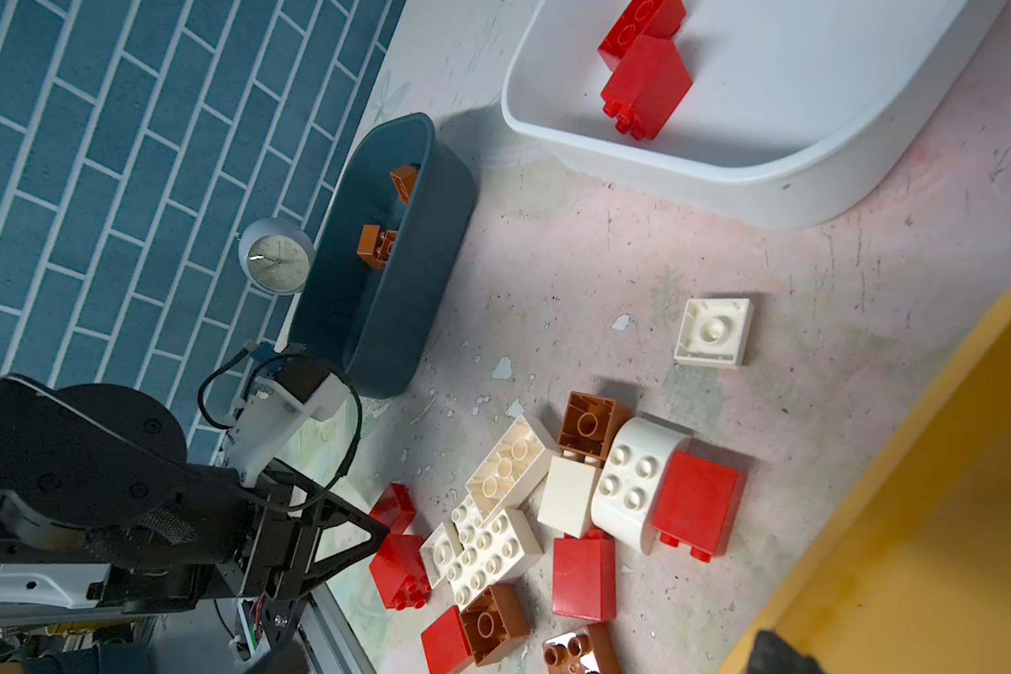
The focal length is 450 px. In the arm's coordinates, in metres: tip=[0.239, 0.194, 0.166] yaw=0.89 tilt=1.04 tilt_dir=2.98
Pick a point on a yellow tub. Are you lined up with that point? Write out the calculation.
Yellow tub: at (961, 595)
Going straight down, the gripper lands at: (733, 621)
Offset right in the picture ≈ 0.080 m
Offset up in the picture ≈ 0.011 m
Picture right, in the arm's axes = (cos(yaw), sin(yaw)) = (cos(0.89), sin(0.89)) = (0.629, 0.777)
Picture up, in the arm's axes = (-sin(yaw), cos(yaw)) = (-0.777, 0.629)
Move = offset right × picture right + offset up × picture up = 0.080 × (0.629, 0.777) + 0.011 × (-0.777, 0.629) = (0.042, 0.069) m
New position = tip + move = (0.239, 0.194) + (0.042, 0.069) = (0.281, 0.263) m
Distance to move = √(0.042² + 0.069²) = 0.081 m
Lined up (within 0.02 m)? 0.081 ≥ 0.02, so no
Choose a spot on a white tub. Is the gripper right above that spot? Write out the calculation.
White tub: at (824, 70)
Going straight down, the gripper lands at: (733, 621)
Offset right in the picture ≈ 0.092 m
Offset up in the picture ≈ 0.248 m
Picture right, in the arm's axes = (cos(yaw), sin(yaw)) = (cos(0.89), sin(0.89)) = (0.629, 0.777)
Picture up, in the arm's axes = (-sin(yaw), cos(yaw)) = (-0.777, 0.629)
Move = offset right × picture right + offset up × picture up = 0.092 × (0.629, 0.777) + 0.248 × (-0.777, 0.629) = (-0.135, 0.227) m
New position = tip + move = (0.239, 0.194) + (-0.135, 0.227) = (0.104, 0.421) m
Distance to move = √((-0.135)² + 0.227²) = 0.264 m
Lined up (within 0.02 m)? 0.264 ≥ 0.02, so no
